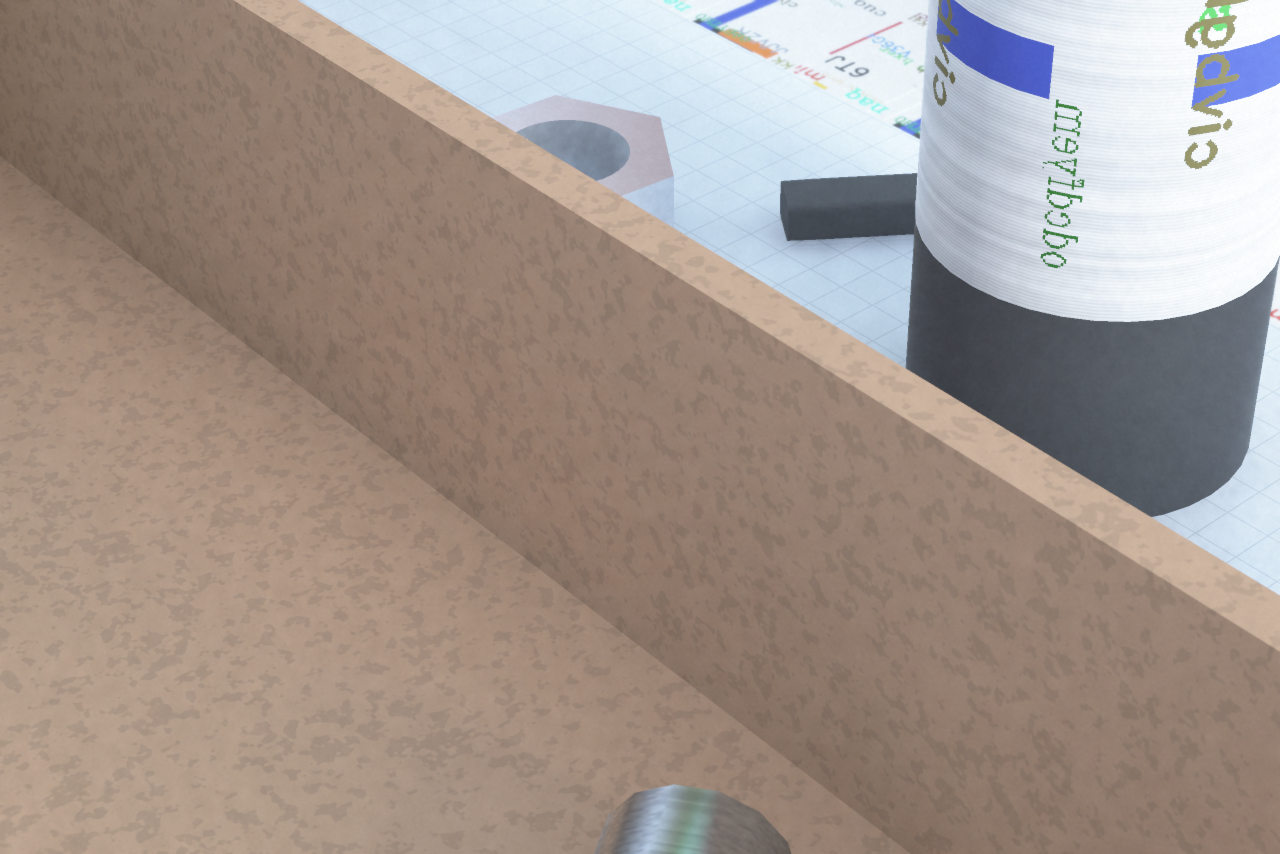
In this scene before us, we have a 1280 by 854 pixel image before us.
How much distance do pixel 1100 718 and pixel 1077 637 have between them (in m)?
0.011

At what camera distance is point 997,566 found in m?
0.324

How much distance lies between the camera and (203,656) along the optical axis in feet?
1.314

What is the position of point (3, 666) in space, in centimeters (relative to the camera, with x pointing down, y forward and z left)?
(3.7, 39.9, 9.7)

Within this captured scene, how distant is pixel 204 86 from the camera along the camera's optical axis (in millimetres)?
441

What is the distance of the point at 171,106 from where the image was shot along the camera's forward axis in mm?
454

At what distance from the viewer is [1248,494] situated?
43.6 cm

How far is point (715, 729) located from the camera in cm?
38.6

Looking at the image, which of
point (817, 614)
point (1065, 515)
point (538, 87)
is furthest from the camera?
point (538, 87)

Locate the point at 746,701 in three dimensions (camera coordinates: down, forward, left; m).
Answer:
(0.040, 0.384, -0.016)

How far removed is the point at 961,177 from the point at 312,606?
12.2 centimetres

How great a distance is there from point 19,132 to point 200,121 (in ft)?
0.259

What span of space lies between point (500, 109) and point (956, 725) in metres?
0.237

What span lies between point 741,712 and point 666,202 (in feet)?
0.425

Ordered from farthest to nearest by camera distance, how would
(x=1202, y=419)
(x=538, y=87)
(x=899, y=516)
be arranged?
(x=538, y=87) > (x=1202, y=419) > (x=899, y=516)

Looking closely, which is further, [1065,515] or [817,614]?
[817,614]

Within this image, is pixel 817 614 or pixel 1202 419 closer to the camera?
pixel 817 614

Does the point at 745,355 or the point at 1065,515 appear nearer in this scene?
the point at 1065,515

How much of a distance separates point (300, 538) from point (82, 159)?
110mm

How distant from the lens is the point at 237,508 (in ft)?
1.412

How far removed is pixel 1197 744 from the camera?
308 mm

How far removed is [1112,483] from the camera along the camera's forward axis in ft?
1.397

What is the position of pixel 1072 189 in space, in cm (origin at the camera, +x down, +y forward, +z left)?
(-3.6, 39.5, -6.6)
